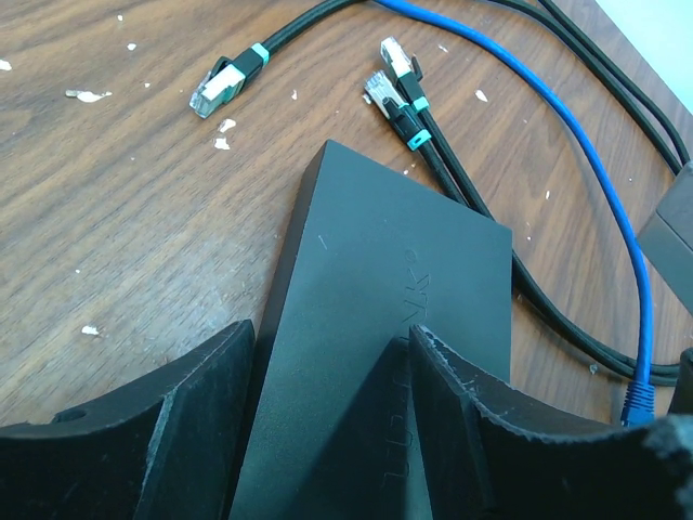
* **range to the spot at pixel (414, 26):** 0.264 m
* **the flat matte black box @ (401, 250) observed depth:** 0.165 m
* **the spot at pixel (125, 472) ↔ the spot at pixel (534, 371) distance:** 0.199 m
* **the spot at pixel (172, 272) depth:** 0.149 m
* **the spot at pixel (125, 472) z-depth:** 0.063 m
